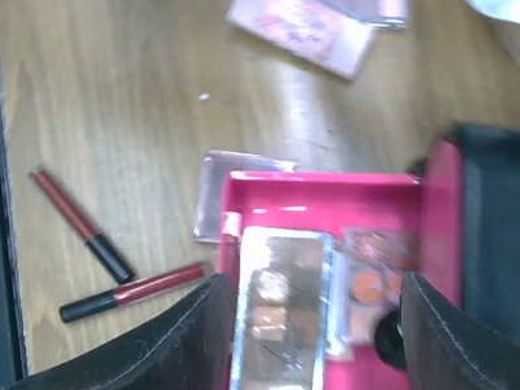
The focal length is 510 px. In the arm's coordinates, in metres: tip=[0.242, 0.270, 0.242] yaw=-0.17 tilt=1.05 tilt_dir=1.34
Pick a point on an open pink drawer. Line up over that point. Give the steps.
Open pink drawer: pixel (307, 178)
Where the gripper would land: (298, 297)
Offset right in the image ≈ 0.005 m
Offset up in the image ≈ 0.067 m
Image right, in the arm's axes = (cos(yaw), sin(yaw)) = (cos(-0.17), sin(-0.17)) = (0.986, -0.169)
Image up, in the arm's axes = (-sin(yaw), cos(yaw)) = (0.169, 0.986)
Move = offset right × image right + offset up × image up = 0.005 × (0.986, -0.169) + 0.067 × (0.169, 0.986) = (0.016, 0.065) m
Target = tip + move = (0.242, 0.270) + (0.016, 0.065) = (0.258, 0.335) m
Length of the move = √(0.016² + 0.065²) = 0.067 m
Lined up before the move (within 0.02 m)? 0.067 ≥ 0.02, so no
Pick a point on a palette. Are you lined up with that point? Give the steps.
Palette: pixel (278, 364)
Where the gripper would land: (298, 297)
Offset right in the image ≈ -0.011 m
Offset up in the image ≈ -0.036 m
Image right, in the arm's axes = (cos(yaw), sin(yaw)) = (cos(-0.17), sin(-0.17)) = (0.986, -0.169)
Image up, in the arm's axes = (-sin(yaw), cos(yaw)) = (0.169, 0.986)
Move = offset right × image right + offset up × image up = -0.011 × (0.986, -0.169) + (-0.036) × (0.169, 0.986) = (-0.017, -0.034) m
Target = tip + move = (0.242, 0.270) + (-0.017, -0.034) = (0.225, 0.236) m
Length of the move = √((-0.017)² + (-0.034)²) = 0.038 m
Lined up (within 0.02 m)? 0.038 ≥ 0.02, so no
